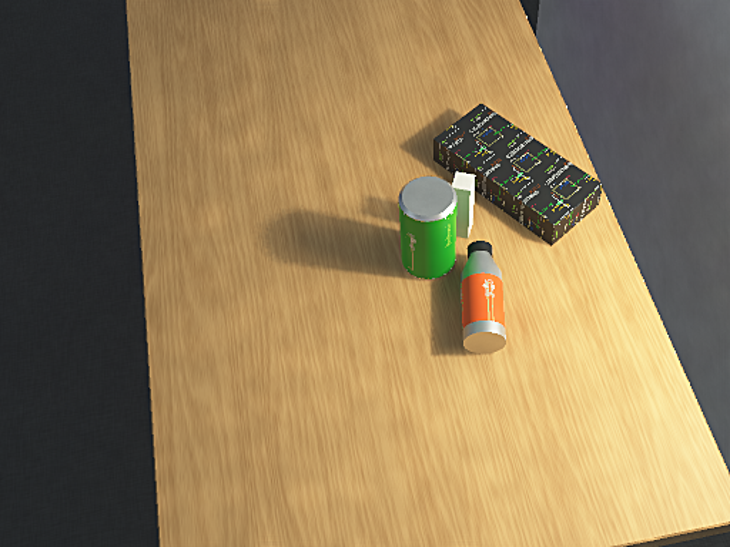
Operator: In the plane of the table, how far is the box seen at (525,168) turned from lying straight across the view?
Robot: 47 deg.
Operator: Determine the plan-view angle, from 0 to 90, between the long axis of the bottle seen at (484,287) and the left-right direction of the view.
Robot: 88 deg.
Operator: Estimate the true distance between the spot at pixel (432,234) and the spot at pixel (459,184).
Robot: 79 millimetres.
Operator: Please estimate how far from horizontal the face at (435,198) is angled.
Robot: 0 deg.
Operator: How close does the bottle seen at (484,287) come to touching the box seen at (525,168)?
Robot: 66 millimetres.
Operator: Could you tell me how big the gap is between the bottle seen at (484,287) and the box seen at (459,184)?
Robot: 32 millimetres.
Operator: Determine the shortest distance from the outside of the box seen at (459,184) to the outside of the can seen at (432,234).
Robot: 12 millimetres.
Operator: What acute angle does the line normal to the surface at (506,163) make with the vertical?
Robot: 0 deg.
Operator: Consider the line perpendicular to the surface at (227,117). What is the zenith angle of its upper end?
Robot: 0 deg.
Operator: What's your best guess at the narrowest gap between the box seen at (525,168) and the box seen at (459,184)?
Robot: 41 millimetres.
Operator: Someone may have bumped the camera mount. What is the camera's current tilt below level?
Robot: 55 deg.
